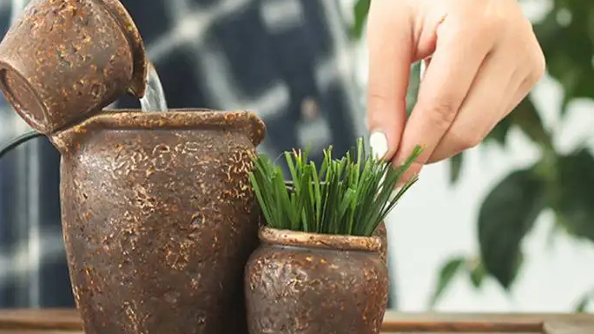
Query: The artificial green grass length? Answer in inches.
Result: 3.3 inches
Query: What's the tilted ceramic cup's width? Answer in inches.
Result: 3.2 inches
